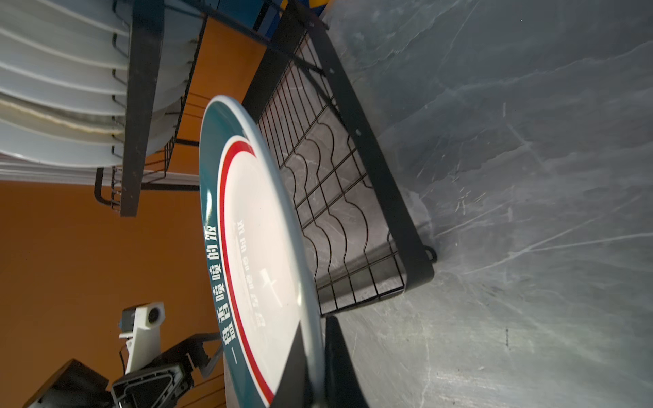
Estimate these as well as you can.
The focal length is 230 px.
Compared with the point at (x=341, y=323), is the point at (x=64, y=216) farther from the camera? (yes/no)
yes
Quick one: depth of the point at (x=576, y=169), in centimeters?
16.1 cm
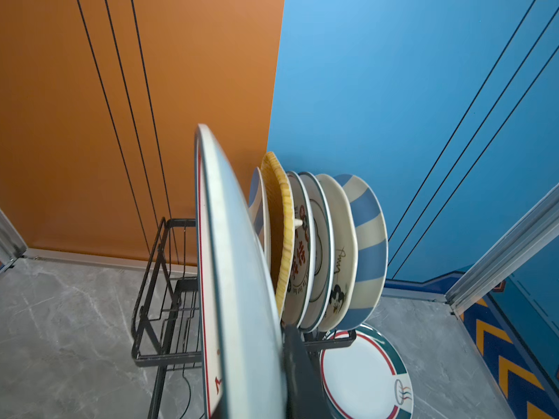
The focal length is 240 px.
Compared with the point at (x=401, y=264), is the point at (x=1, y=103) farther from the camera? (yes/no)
no
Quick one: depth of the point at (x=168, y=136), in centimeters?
42.2 cm
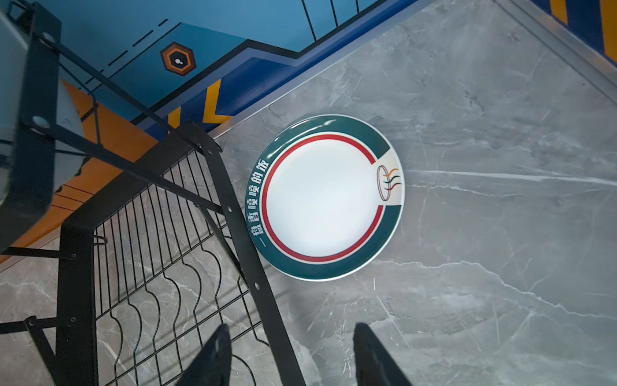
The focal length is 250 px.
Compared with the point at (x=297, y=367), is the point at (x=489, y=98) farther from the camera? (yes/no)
yes
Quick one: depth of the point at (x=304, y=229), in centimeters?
31.2 cm
